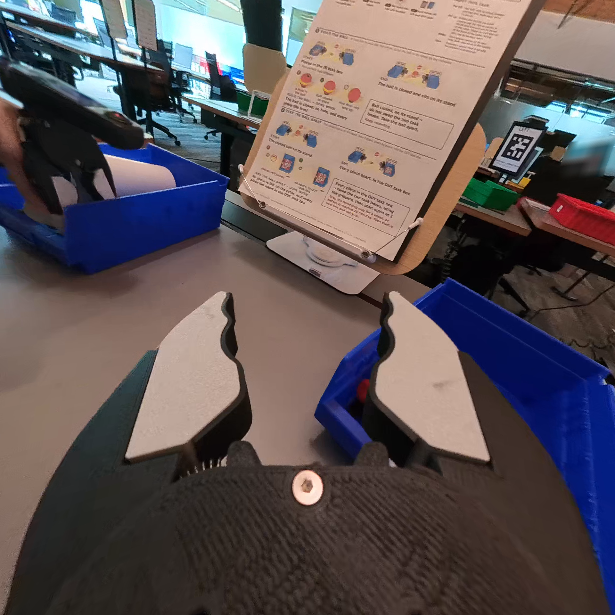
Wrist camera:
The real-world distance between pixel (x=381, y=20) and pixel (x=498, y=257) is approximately 176.0cm.
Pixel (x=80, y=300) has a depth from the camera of 32.1cm.
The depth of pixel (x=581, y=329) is 224.1cm.
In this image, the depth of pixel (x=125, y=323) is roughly 31.3cm.
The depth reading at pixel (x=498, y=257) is 170.9cm.
